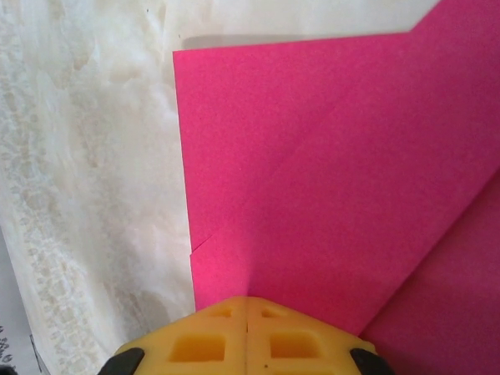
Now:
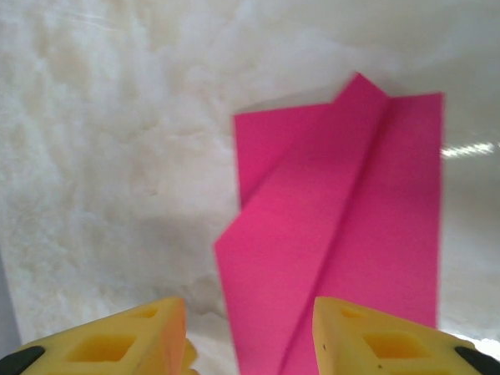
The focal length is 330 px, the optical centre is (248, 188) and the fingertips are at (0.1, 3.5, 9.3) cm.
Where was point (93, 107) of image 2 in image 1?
[27, 31]
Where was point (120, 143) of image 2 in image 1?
[56, 87]
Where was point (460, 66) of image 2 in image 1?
out of view
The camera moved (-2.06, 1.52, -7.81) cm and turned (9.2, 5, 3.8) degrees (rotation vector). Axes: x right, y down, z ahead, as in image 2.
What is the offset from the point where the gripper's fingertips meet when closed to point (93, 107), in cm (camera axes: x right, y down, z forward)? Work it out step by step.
Match in image 1: (27, 31)
Lens distortion: small
With the camera's turn undone = (27, 31) rotated by (-9.2, -5, -3.8) degrees = (-11, 100)
Disparity in x = -11 - 93 = -104 px
Pixels from centre = -11 - 248 = -259 px
Depth = (focal length * move right - pixels from centre * move ahead) / disparity = (330 * (-2.06) - (-259) * (-7.81)) / (-104) = (-679.8 - 2022.79) / (-104) = -2702.59 / (-104) = 26.0 cm
Right of the camera = (x - centre x) * depth / focal length = (93 - 248) * 26.0 / 330 = -12.2 cm
Down from the camera = (y - centre y) * depth / focal length = (107 - 188) * 26.0 / 330 = -6.4 cm
From the fingertips = (right, down, depth) - fingertips = (-12.2, -6.4, 26.0) - (0.1, 3.5, 9.3) = (-12.3, -9.9, 16.7) cm
Is that point where the fingertips would close? no
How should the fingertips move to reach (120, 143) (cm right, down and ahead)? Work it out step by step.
Match in image 1: (56, 87)
Lens distortion: small
With the camera's turn undone = (56, 87) rotated by (-9.2, -5, -3.8) degrees = (18, 153)
Disparity in x = 18 - 120 = -102 px
Pixels from centre = 18 - 248 = -230 px
Depth = (focal length * move right - pixels from centre * move ahead) / disparity = (330 * (-2.06) - (-230) * (-7.81)) / (-102) = (-679.8 - 1796.3) / (-102) = -2476.1 / (-102) = 24.3 cm
Right of the camera = (x - centre x) * depth / focal length = (120 - 248) * 24.3 / 330 = -9.4 cm
Down from the camera = (y - centre y) * depth / focal length = (143 - 188) * 24.3 / 330 = -3.3 cm
From the fingertips = (right, down, depth) - fingertips = (-9.4, -3.3, 24.3) - (0.1, 3.5, 9.3) = (-9.5, -6.8, 15.0) cm
Is that point where the fingertips would close? no
